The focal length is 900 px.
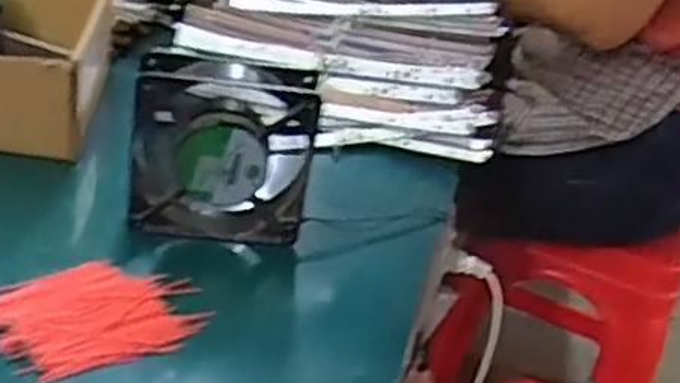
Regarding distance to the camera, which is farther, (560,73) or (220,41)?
(560,73)

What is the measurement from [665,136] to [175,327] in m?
0.799

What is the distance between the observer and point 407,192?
2.363 ft

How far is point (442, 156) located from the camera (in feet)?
2.547

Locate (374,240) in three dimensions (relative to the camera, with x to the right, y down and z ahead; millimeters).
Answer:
(25, 36, 663)

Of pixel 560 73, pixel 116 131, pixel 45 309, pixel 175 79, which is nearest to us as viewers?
pixel 45 309

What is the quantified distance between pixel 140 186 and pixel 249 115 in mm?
90

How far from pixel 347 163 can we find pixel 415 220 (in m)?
0.082

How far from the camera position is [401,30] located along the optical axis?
0.986 metres

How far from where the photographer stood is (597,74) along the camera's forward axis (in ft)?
3.614

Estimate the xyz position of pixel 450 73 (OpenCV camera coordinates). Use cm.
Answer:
(10.2, -11.0, 85.6)

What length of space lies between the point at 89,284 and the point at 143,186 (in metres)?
0.096

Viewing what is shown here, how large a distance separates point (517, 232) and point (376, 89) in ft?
1.596

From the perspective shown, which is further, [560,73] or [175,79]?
[560,73]

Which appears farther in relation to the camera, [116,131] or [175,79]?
[116,131]

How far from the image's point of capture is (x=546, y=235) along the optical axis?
4.167 feet

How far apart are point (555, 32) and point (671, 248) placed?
32.7 centimetres

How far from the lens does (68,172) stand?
0.686 metres

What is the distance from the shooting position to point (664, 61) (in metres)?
1.062

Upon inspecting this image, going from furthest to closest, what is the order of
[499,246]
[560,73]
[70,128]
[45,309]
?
[499,246] > [560,73] > [70,128] > [45,309]

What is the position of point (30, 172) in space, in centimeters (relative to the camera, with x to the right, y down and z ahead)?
(-23.2, -1.4, 66.8)

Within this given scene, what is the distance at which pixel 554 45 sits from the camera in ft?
3.817

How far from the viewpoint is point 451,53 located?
0.981 m
